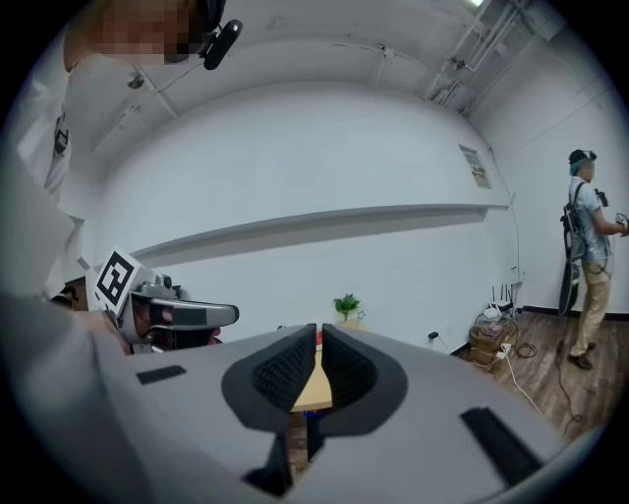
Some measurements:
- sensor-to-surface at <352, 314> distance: 102.6 cm
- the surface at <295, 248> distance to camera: 105.2 cm
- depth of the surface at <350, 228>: 108.6 cm
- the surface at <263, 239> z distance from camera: 104.8 cm
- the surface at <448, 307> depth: 106.7 cm
